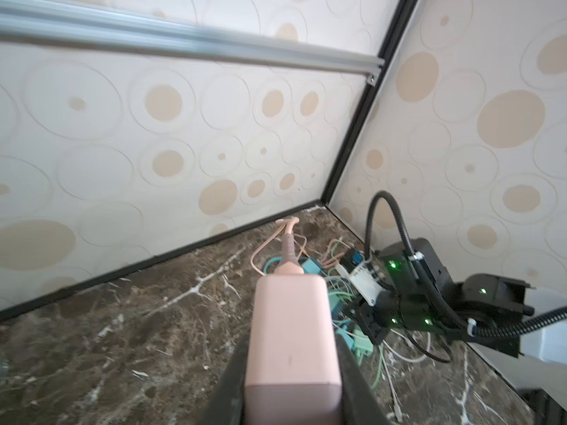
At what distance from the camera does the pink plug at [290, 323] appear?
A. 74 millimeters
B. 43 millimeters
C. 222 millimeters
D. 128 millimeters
A
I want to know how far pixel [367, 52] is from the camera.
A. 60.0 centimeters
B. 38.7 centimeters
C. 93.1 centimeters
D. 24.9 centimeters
A
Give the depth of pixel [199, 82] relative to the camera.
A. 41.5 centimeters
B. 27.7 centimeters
A
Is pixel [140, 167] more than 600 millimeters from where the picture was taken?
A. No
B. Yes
A
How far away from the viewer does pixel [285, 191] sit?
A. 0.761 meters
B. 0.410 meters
A
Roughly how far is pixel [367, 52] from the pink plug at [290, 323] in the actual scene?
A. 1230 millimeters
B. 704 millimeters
B
